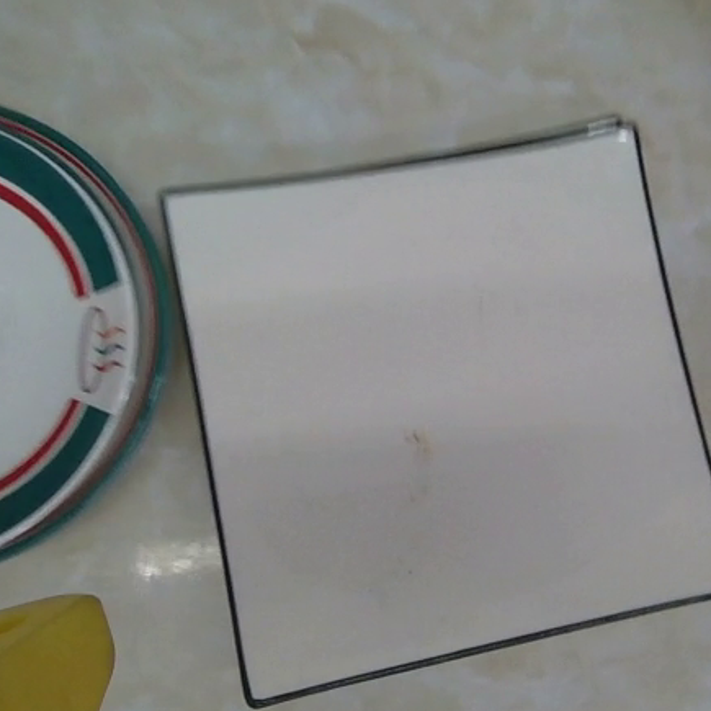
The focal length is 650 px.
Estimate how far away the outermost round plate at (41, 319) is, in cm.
26.4
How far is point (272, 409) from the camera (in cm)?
28.3
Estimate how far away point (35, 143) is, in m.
0.26
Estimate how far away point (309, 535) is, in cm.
27.7
